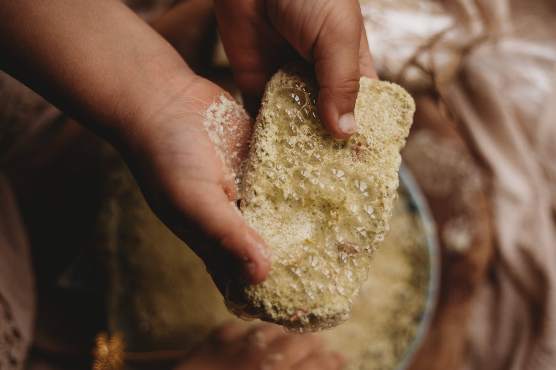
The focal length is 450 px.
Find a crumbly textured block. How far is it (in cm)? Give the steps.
Location: (319, 199)
Edge pixels: (291, 327), (362, 79)
Apparent span = √((362 − 291)² + (327 − 79)²) = 258 px
Actual span ≈ 9.0 cm
Distance = focal length × actual span ÷ apparent span = 450 × 9.0 ÷ 258 = 15.7 cm
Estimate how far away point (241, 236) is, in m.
0.139
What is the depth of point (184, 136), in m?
0.148
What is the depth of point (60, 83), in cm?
16.8
